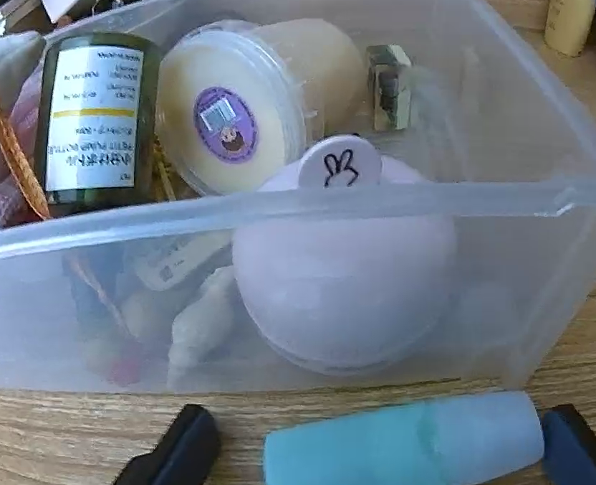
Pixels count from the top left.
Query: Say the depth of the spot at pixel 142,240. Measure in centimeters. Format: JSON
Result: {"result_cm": 6.9}
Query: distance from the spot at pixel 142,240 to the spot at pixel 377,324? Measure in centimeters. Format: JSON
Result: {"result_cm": 5.0}
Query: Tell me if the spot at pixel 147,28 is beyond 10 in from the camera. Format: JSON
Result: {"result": false}
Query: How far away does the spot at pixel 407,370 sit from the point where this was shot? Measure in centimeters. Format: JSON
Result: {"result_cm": 10.9}
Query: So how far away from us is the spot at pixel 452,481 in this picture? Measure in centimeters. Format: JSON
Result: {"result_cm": 9.0}
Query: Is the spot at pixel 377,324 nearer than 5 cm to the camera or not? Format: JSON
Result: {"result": false}
